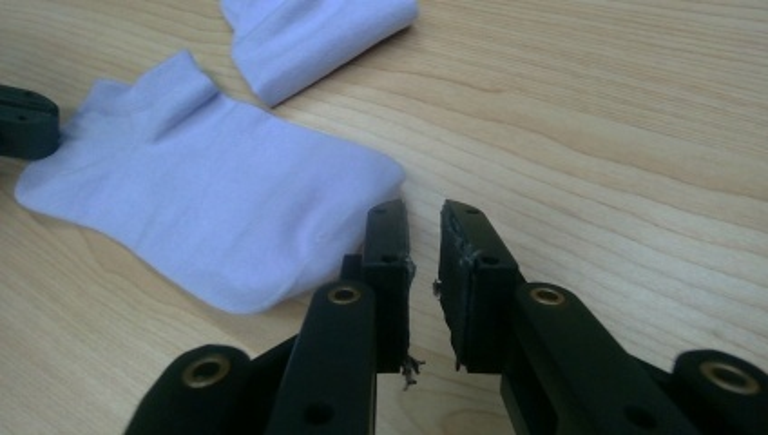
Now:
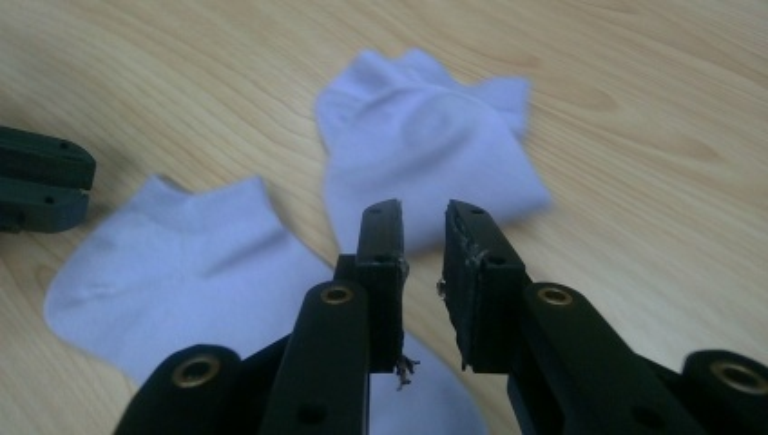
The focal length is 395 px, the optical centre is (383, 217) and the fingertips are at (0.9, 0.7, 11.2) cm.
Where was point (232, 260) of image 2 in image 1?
[174, 121]
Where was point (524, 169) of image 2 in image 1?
out of view
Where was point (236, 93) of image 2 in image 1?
[154, 16]
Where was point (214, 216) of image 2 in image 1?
[154, 91]
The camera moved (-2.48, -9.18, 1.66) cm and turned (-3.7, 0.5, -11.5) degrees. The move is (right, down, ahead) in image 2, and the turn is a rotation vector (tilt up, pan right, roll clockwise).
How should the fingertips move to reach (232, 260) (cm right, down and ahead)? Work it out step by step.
In image 1: (174, 121)
Lens distortion: small
With the camera's turn undone = (174, 121) rotated by (3.7, -0.5, 11.5) degrees = (192, 52)
Disparity in y = 52 - 260 = -208 px
Pixels from centre = 52 - 217 = -165 px
Depth = (focal length · move down - pixels from centre · move ahead) / disparity = (395 · (-9.18) - (-165) · 1.66) / (-208) = (-3626.1 - (-273.9)) / (-208) = -3352.2 / (-208) = 16.1 cm
Right of the camera = (x - centre x) · depth / focal length = (232 - 383) · 16.1 / 395 = -6.2 cm
Down from the camera = (y - centre y) · depth / focal length = (260 - 217) · 16.1 / 395 = 1.8 cm
From the fingertips = (right, down, depth) - fingertips = (-6.2, 1.8, 16.1) - (0.9, 0.7, 11.2) = (-7.1, 1.1, 4.9) cm
Is that point where the fingertips would close? no
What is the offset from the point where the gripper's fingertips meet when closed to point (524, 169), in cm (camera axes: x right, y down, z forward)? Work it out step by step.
In image 1: out of view, so can't triangulate
Estimated depth ≈ 15.7 cm
Right of the camera = (x - centre x) · depth / focal length = (524 - 383) · 15.7 / 395 = 5.6 cm
Down from the camera = (y - centre y) · depth / focal length = (169 - 217) · 15.7 / 395 = -1.9 cm
From the fingertips = (right, down, depth) - fingertips = (5.6, -1.9, 15.7) - (0.9, 0.7, 11.2) = (4.7, -2.6, 4.5) cm
Is that point where the fingertips would close? no
